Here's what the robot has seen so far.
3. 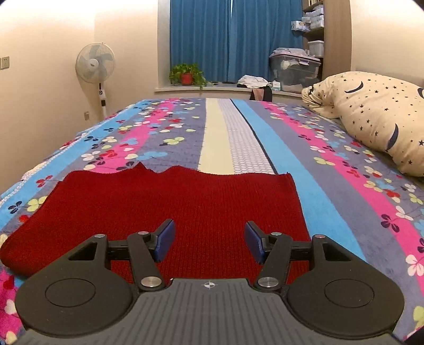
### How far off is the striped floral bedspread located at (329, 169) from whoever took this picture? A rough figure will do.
Depth: 0.6 metres.

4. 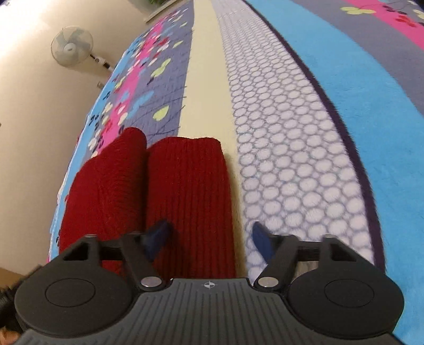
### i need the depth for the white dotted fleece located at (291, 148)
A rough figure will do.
0.2 metres, roughly.

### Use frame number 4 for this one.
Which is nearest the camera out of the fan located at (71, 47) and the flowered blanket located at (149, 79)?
The flowered blanket is nearer.

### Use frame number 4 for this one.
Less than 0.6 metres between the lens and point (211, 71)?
yes

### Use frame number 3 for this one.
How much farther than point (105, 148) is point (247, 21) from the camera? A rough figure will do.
1.4 metres behind.

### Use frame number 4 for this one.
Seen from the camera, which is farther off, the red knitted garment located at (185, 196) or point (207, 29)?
Point (207, 29) is the farther one.

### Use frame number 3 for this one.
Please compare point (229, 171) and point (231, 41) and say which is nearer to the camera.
Should be point (229, 171).

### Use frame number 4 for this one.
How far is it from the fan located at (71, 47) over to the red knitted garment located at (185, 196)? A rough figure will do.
Approximately 2.1 metres.

